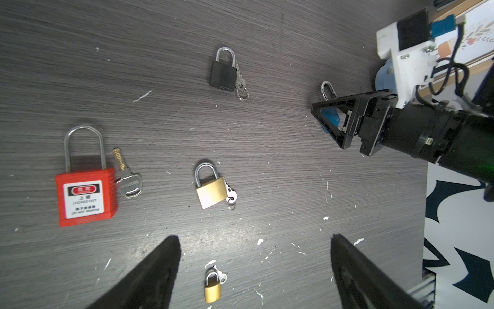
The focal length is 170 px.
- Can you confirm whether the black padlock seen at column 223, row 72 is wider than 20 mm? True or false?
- True
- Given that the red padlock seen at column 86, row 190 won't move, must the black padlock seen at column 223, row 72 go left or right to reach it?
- Left
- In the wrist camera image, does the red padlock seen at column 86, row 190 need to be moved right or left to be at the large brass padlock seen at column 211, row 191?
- Right
